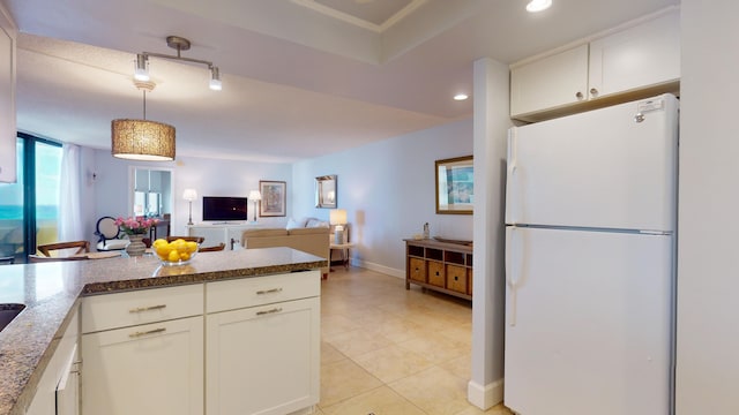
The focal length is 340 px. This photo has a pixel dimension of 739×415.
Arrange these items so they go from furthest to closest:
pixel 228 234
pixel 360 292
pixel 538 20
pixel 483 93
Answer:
pixel 228 234 > pixel 360 292 > pixel 483 93 > pixel 538 20

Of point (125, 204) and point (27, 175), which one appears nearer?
point (27, 175)

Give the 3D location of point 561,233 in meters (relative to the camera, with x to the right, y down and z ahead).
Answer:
(0.98, 0.13, 1.73)

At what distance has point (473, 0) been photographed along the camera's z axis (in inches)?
62.4

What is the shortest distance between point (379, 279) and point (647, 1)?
4.55 meters

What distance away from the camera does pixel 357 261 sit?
652 cm

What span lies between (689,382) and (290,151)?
6669mm

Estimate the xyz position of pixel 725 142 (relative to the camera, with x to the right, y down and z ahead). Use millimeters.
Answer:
(1258, -230, 1204)

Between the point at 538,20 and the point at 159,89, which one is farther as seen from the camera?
the point at 159,89

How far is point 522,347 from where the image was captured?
1.89 meters

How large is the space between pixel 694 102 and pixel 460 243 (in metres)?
3.15

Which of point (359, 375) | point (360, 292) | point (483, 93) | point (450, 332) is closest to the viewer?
point (483, 93)

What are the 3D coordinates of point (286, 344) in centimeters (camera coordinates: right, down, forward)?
(-45, 74, 185)

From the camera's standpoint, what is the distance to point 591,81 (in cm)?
181

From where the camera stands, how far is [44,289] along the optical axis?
4.64 ft

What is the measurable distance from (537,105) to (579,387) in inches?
60.4

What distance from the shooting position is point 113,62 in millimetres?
2664

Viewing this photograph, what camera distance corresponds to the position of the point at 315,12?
1.91m

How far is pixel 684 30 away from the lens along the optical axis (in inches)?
51.4

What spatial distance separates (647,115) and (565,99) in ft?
1.75

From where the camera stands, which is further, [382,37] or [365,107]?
[365,107]

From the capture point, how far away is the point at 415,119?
4.50 m

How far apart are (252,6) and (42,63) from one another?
7.31 ft
